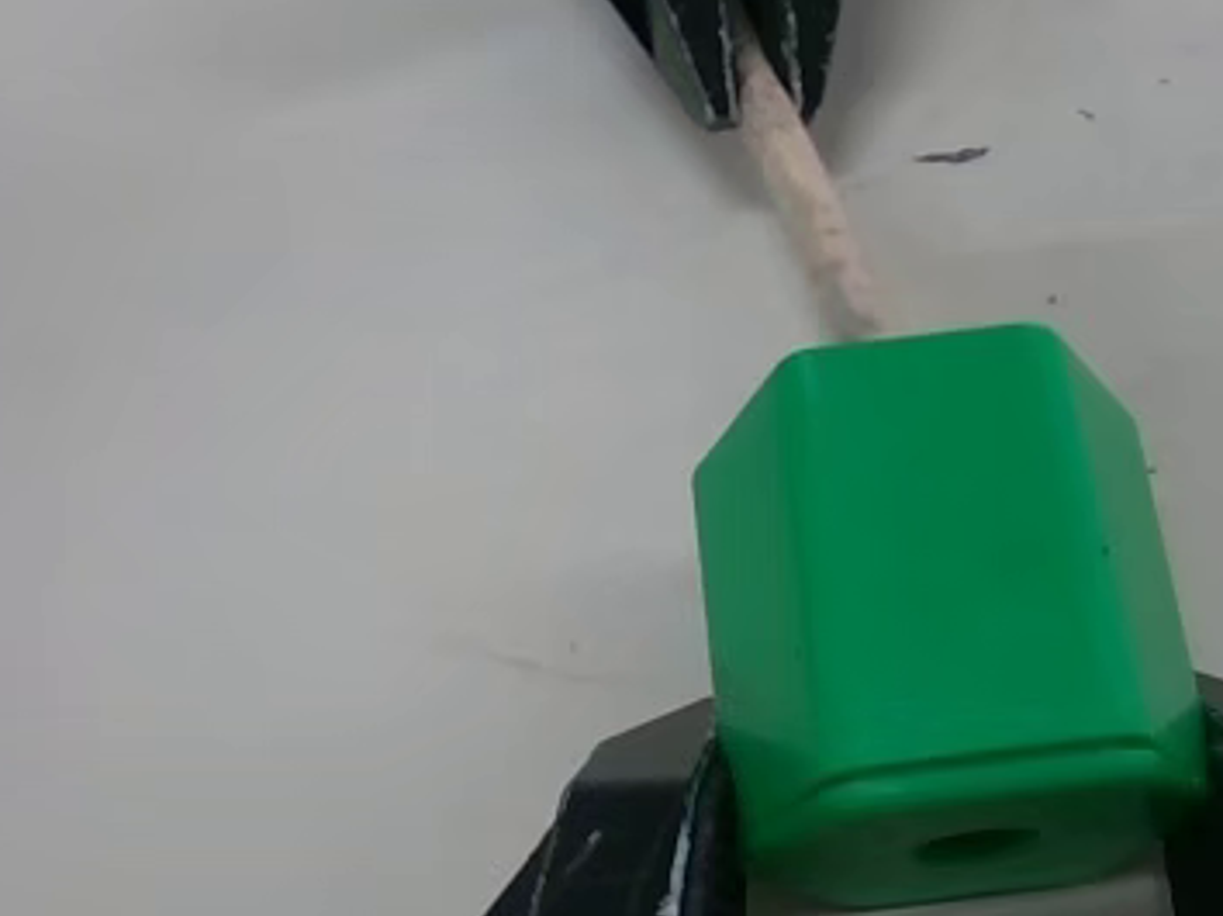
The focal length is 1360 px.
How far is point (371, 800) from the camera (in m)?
0.105
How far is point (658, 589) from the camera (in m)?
0.109
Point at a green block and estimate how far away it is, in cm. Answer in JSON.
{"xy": [951, 675], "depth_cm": 7.6}
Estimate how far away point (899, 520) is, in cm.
8.1
